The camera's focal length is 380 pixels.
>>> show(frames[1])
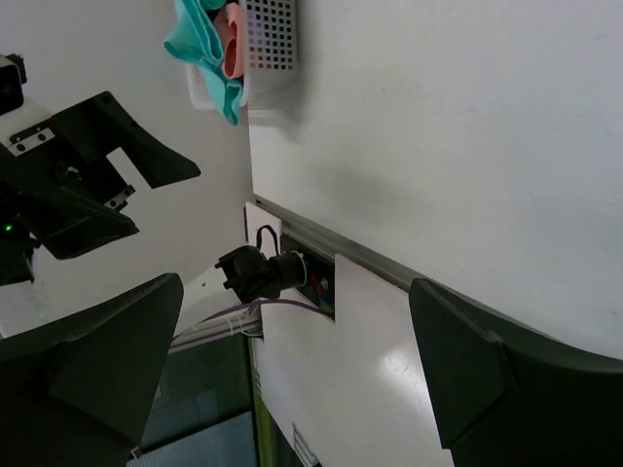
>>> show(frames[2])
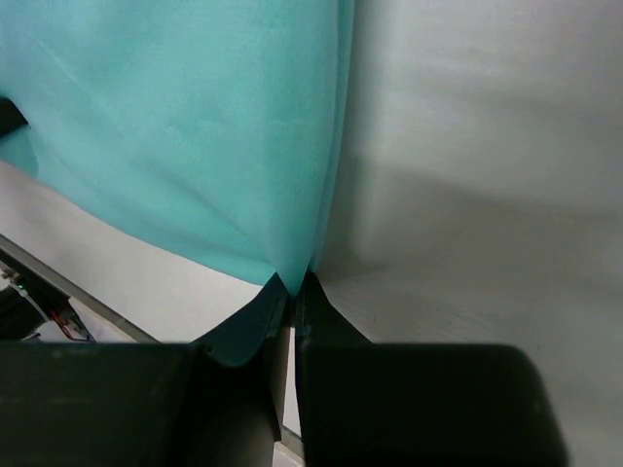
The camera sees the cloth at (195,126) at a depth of 134 mm.
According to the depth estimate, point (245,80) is 109 mm from the camera.
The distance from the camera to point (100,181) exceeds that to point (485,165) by 112 mm.
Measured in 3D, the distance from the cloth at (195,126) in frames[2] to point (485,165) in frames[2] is 96 mm.
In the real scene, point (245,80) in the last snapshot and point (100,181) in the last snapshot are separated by 132 mm, point to point.
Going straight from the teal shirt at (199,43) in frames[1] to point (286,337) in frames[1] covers 594 mm.
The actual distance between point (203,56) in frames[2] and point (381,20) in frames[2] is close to 57 mm.
